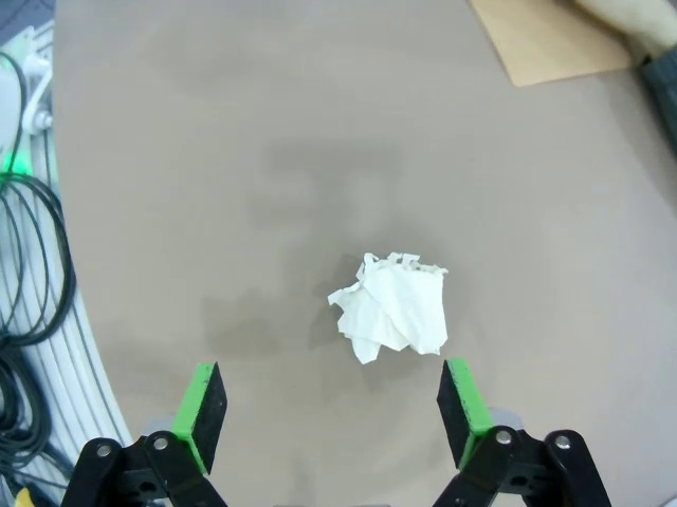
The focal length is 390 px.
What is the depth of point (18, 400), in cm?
37.2
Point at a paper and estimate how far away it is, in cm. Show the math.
Pixel: (394, 311)
Endpoints: (343, 309), (441, 306)
Size in the image = sqrt((441 - 343)**2 + (309 - 306)**2) = 98 px
True size ~ 5.6 cm
Distance from the camera = focal length * true size / size in the image = 390 * 5.6 / 98 = 22.3 cm
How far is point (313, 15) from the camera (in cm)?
21.3
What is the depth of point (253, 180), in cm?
22.1
